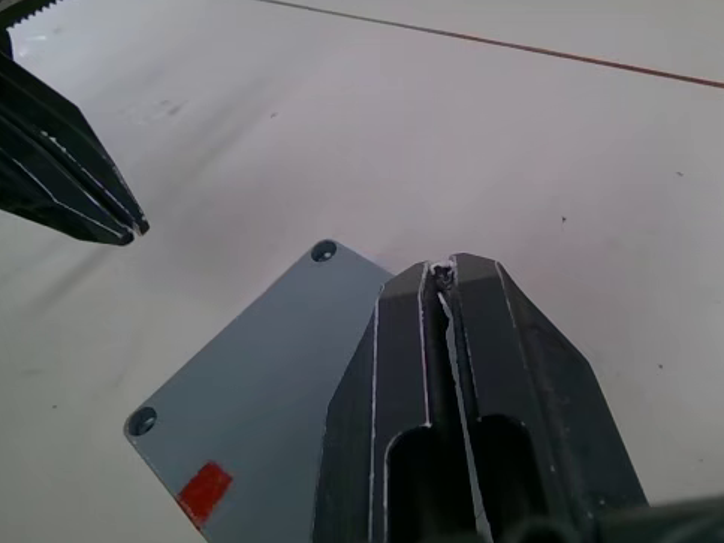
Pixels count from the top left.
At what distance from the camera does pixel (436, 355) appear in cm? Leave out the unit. 7.2
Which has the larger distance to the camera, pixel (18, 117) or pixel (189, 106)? pixel (189, 106)
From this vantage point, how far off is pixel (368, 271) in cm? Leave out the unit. 15.3
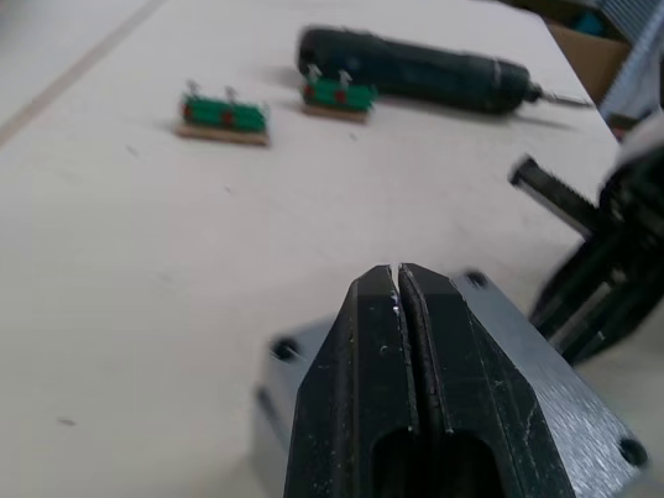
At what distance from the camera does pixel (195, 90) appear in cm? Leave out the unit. 30.4
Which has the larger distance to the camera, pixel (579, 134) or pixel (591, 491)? pixel (579, 134)
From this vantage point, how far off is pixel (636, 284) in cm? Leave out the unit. 17.4
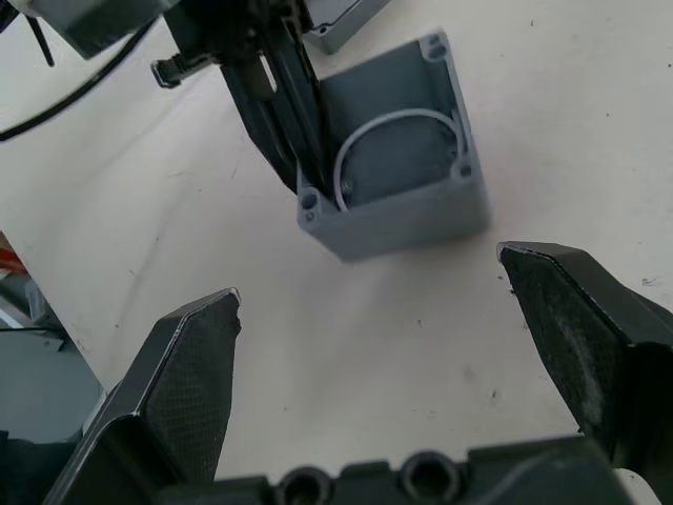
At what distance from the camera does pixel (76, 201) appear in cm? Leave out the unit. 28.0
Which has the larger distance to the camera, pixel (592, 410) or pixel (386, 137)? pixel (386, 137)
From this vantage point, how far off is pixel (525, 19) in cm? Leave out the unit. 21.2
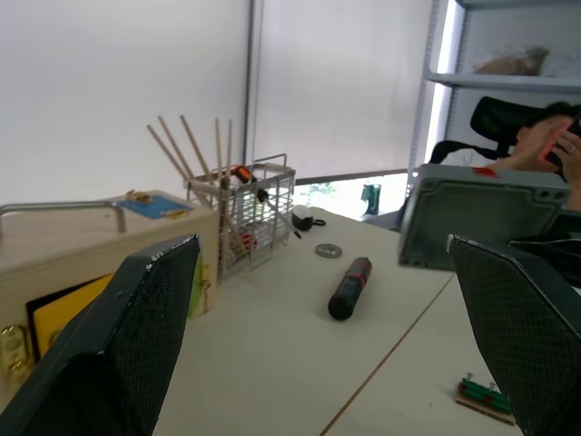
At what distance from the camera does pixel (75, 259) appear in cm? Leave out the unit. 27.5
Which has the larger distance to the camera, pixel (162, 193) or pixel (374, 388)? pixel (162, 193)
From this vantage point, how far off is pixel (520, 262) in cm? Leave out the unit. 7.4
